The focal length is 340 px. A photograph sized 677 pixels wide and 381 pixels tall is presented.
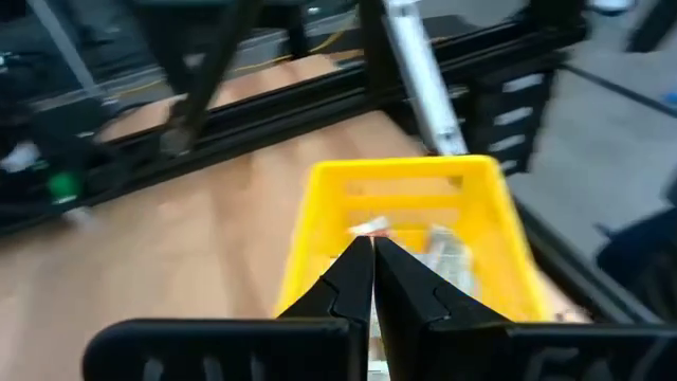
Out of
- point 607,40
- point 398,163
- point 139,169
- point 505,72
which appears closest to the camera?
point 398,163

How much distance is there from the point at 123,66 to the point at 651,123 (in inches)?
135.80

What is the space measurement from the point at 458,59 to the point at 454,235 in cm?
24.6

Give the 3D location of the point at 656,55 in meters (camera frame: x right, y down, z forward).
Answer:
(1.717, -0.757, 1.854)

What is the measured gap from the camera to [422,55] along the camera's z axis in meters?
0.290

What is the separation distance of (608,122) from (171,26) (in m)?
1.744

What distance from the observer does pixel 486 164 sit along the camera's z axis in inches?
8.03

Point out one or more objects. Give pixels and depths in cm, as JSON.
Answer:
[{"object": "yellow bin", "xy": [424, 229], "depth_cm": 23.4}]

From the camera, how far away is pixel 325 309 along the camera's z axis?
0.062 metres

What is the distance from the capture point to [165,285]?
24.1 cm

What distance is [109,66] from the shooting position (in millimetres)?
2781

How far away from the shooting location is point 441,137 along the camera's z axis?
29.1cm

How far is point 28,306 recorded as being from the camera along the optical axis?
0.243 metres

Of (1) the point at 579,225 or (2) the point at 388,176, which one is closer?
(2) the point at 388,176

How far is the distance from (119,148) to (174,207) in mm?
89

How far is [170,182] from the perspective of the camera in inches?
12.64

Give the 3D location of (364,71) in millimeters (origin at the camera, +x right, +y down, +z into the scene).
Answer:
(23, -125, 348)

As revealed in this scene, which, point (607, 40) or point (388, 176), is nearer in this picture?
point (388, 176)
